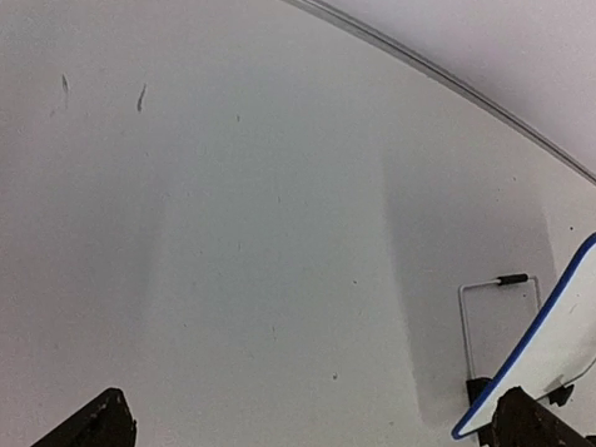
Input: Which would the camera see as farther away: the spot at (381,262) or the spot at (163,323)?
Options: the spot at (163,323) | the spot at (381,262)
Output: the spot at (381,262)
Input: What depth would a depth sensor at the camera report for the spot at (124,135)?
Options: 0.06 m | 0.30 m | 0.14 m
Output: 0.30 m
Input: At what distance from the camera does the spot at (586,303) appear?
Options: 0.29 m | 0.14 m
Output: 0.29 m
Input: What depth does the camera see the spot at (431,233) at?
Options: 0.42 m | 1.40 m | 0.77 m | 2.55 m
Output: 0.42 m
